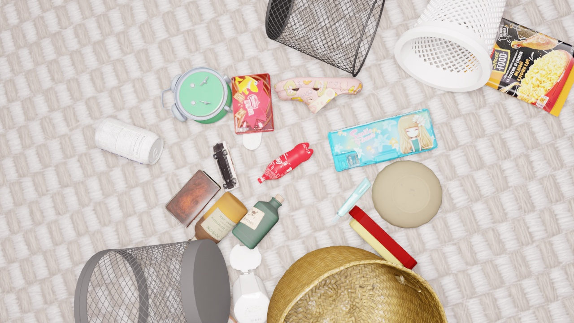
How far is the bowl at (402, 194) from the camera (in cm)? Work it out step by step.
Edges: (371, 194), (442, 194)
True size ≈ 15.4 cm
Size in the image = 442 − 371 = 71 px
Focal length ≈ 410 px
Distance = focal length × true size ÷ size in the image = 410 × 15.4 ÷ 71 = 88.9 cm
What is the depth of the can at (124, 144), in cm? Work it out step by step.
Edges: (95, 129), (161, 153)
True size ≈ 16.1 cm
Size in the image = √((161 − 95)² + (153 − 129)²) = 70 px
Distance = focal length × true size ÷ size in the image = 410 × 16.1 ÷ 70 = 94.3 cm
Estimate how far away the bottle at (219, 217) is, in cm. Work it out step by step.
Edges: (233, 195), (191, 240)
True size ≈ 13.9 cm
Size in the image = √((233 − 191)² + (240 − 195)²) = 62 px
Distance = focal length × true size ÷ size in the image = 410 × 13.9 ÷ 62 = 91.9 cm
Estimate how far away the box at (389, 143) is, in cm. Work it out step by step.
Edges: (331, 153), (433, 128)
True size ≈ 23.3 cm
Size in the image = √((433 − 331)² + (153 − 128)²) = 105 px
Distance = focal length × true size ÷ size in the image = 410 × 23.3 ÷ 105 = 91.0 cm
